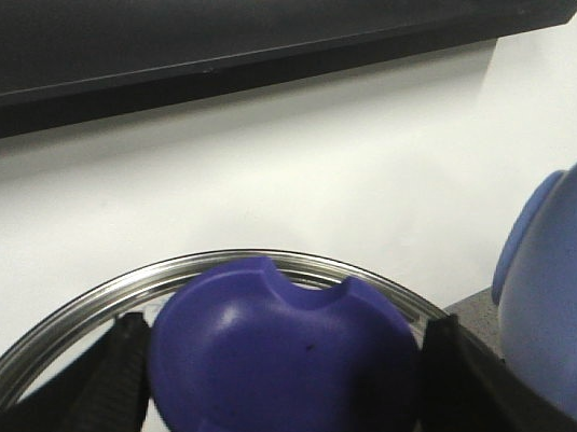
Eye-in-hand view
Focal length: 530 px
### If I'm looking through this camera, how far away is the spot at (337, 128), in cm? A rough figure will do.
approx. 44 centimetres

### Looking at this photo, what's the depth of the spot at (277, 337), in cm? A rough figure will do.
approx. 13 centimetres

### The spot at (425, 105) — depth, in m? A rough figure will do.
approx. 0.48 metres

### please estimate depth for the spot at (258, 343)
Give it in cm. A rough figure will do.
approx. 13 centimetres

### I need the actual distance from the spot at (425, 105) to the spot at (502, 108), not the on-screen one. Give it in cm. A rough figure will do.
approx. 10 centimetres

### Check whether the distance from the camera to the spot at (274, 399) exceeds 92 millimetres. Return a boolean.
true

